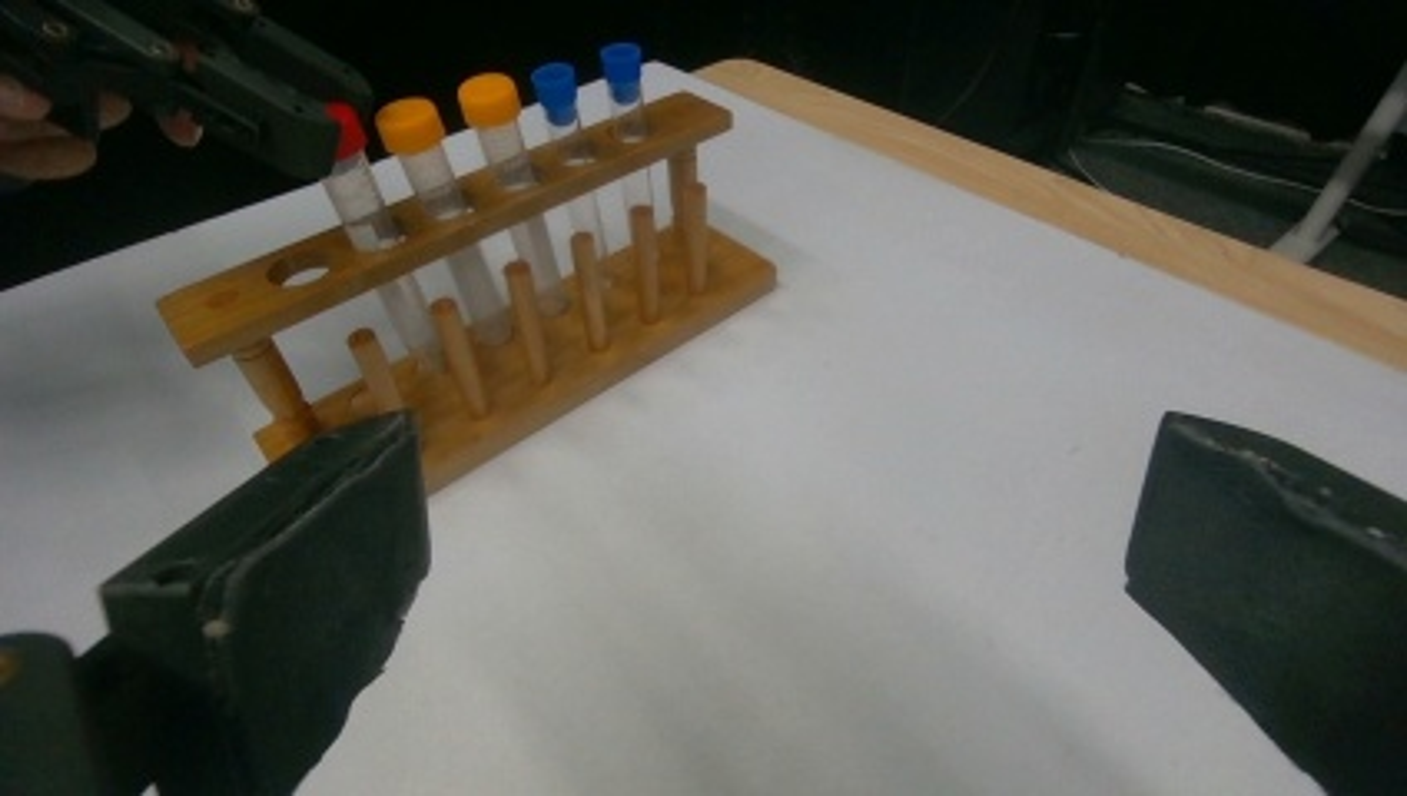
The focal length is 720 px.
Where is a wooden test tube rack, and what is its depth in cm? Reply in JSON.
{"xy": [665, 286], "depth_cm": 35.5}
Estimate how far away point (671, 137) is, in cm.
31.8
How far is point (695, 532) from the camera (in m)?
0.271
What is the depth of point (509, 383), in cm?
31.0
